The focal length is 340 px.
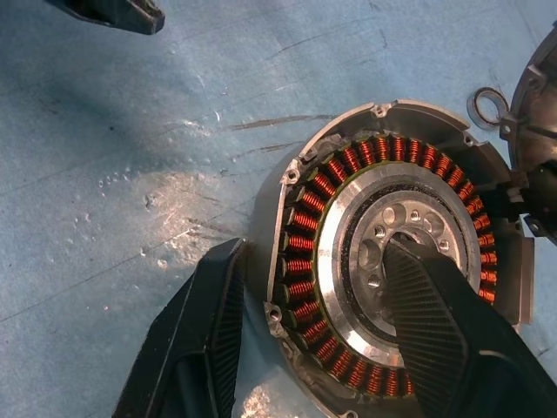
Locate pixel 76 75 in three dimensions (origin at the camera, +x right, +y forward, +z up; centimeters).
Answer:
(-6.5, 11.0, 4.3)

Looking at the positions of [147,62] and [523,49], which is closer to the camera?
[147,62]

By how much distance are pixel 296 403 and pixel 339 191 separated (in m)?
0.072

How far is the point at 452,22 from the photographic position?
16.7 centimetres

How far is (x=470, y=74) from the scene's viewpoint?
16.4cm

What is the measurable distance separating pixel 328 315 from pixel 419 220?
1.63 inches

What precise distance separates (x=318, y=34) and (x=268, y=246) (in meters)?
0.101

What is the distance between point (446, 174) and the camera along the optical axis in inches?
4.49

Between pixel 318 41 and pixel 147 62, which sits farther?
pixel 318 41

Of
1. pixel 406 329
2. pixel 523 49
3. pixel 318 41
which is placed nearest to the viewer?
pixel 406 329

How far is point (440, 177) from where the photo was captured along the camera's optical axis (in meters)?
0.112

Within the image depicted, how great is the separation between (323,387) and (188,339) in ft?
0.167

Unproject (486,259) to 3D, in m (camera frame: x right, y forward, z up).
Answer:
(0.071, 0.115, -0.017)

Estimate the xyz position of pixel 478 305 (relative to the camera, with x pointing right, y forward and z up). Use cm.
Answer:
(4.0, 6.8, -1.9)

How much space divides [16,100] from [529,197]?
16.1 cm

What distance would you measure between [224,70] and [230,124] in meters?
0.022

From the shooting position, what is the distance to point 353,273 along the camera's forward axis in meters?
0.100

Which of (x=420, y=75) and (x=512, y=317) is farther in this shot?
(x=420, y=75)

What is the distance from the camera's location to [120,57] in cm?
11.6

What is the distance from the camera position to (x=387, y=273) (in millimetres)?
101

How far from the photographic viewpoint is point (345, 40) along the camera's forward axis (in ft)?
0.489

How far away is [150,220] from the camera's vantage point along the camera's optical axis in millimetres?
110

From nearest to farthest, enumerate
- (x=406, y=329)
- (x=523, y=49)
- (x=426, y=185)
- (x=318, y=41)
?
(x=406, y=329) < (x=426, y=185) < (x=318, y=41) < (x=523, y=49)
